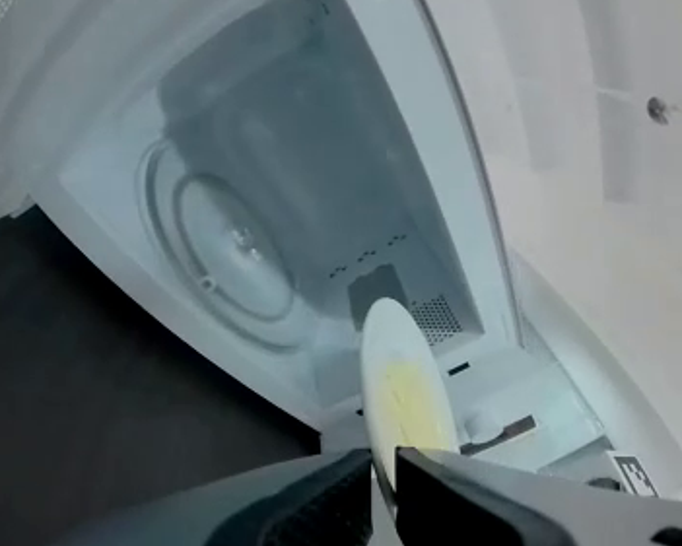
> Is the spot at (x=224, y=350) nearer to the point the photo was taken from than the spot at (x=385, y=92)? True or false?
false
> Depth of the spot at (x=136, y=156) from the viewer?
210 mm
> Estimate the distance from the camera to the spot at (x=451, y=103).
142 mm
